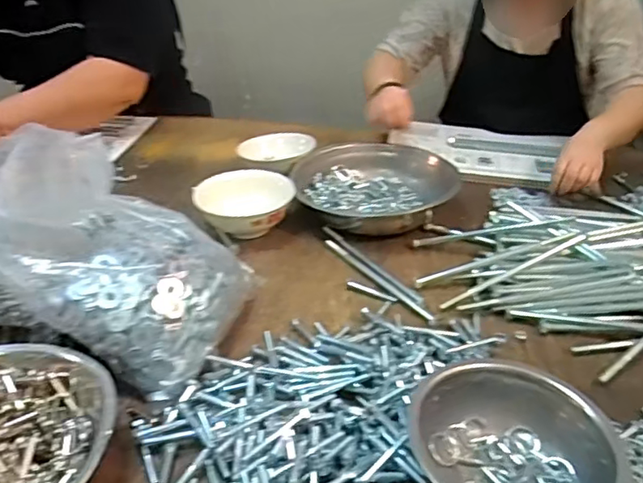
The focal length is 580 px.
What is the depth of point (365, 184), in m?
0.881
